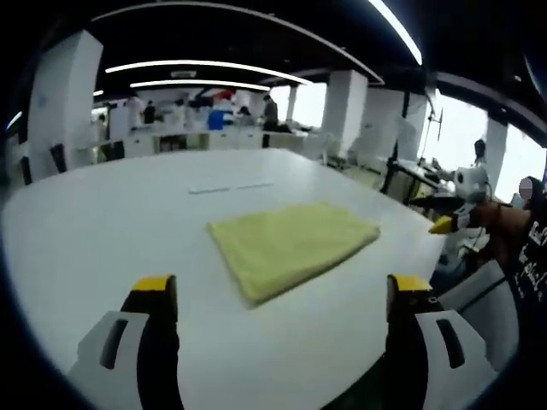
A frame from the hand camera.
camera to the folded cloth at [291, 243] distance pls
0.37 meters.
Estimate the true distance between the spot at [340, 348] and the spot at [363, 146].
4.99 meters.
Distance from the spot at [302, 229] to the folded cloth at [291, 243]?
0.06 meters.
